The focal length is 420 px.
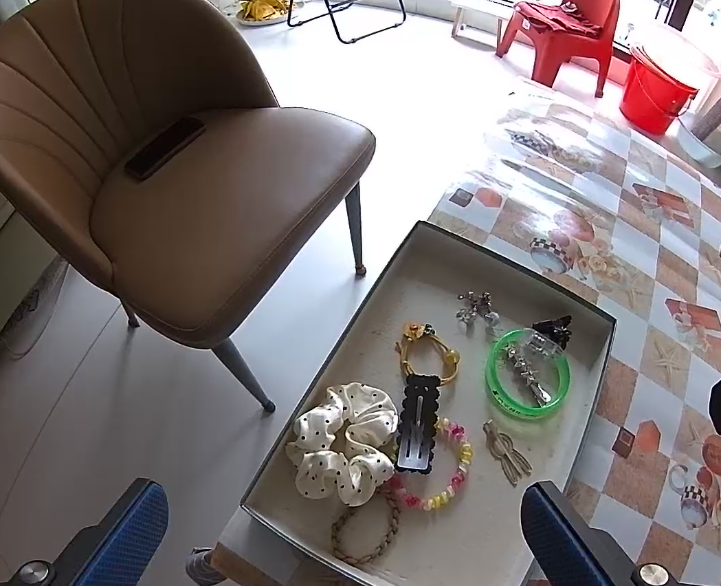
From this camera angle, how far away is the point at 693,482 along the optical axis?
29.3cm

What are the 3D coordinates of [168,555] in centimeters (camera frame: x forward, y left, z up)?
(74.0, 42.9, -56.9)

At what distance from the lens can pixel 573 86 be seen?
161.6 cm

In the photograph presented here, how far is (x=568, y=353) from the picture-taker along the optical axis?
14.22 inches

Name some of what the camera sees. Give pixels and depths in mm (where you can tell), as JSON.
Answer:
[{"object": "shallow box", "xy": [589, 400], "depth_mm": 320}, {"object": "worktop", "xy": [682, 276], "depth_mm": 416}, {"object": "black clip", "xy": [418, 435], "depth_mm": 306}, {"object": "green bangle", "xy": [528, 381]}, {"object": "white dotted scrunchie", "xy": [338, 452]}]

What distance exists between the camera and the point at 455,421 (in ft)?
1.076

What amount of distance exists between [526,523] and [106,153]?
34.63 inches

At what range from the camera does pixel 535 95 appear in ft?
1.893

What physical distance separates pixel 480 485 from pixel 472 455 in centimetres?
2.6

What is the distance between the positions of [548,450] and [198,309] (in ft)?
1.475

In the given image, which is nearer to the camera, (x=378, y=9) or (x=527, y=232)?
(x=527, y=232)

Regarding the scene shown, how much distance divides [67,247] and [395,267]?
47.7 centimetres

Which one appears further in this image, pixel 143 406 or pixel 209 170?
pixel 143 406

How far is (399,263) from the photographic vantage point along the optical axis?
39.3 centimetres

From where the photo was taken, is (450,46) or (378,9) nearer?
(450,46)

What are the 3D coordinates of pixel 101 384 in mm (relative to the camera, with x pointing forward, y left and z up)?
(947, 681, -217)

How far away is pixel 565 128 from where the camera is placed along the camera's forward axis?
53.6cm

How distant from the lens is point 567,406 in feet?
1.099
